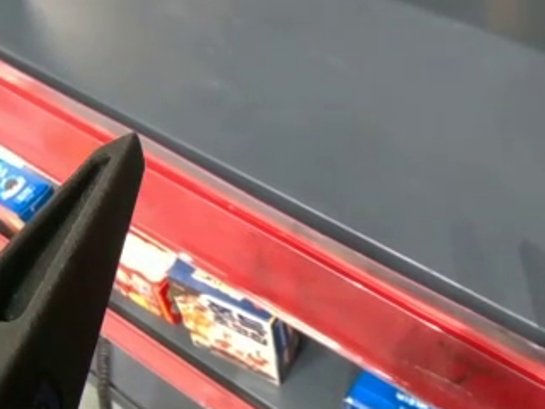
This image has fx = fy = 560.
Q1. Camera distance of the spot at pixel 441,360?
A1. Approximately 7.8 inches.

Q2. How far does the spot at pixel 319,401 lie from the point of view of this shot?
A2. Approximately 20.8 inches.

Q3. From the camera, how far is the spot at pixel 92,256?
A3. Approximately 3.9 inches.

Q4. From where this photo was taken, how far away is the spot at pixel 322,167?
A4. Approximately 9.0 inches.

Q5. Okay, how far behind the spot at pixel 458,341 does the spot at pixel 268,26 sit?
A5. Approximately 3.5 inches.

